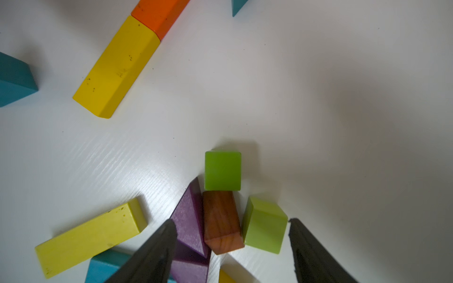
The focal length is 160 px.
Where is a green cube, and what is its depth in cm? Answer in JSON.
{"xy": [222, 162], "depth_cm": 13.2}
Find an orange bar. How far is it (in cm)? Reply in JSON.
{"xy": [158, 13], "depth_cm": 15.7}
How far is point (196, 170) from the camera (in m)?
0.159
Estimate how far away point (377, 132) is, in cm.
17.0
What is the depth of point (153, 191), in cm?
15.6
